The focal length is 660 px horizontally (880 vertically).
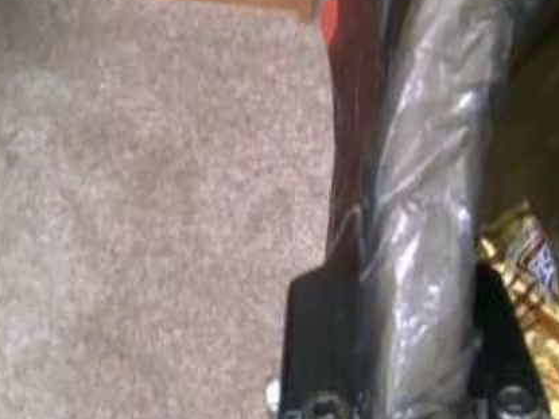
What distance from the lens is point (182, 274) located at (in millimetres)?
510

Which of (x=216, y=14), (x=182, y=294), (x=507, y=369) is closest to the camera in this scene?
(x=507, y=369)

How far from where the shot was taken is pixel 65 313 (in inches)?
19.36

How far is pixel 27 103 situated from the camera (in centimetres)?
60.8

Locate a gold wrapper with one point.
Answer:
[544, 307]

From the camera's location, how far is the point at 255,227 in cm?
53.5

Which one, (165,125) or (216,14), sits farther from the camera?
(216,14)

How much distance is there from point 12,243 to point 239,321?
0.610ft

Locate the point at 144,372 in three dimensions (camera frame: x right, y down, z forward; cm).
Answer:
(-9.4, 8.6, 46.6)

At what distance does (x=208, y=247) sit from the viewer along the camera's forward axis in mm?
524

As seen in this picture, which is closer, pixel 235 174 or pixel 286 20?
pixel 235 174

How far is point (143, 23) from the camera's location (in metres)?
0.669

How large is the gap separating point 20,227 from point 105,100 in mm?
125

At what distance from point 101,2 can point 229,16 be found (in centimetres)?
13.1

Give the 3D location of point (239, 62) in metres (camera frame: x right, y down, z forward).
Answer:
(-0.039, -0.106, 0.641)

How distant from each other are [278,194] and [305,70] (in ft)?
0.407

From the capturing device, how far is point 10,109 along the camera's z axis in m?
0.603

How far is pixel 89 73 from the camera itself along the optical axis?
629 mm
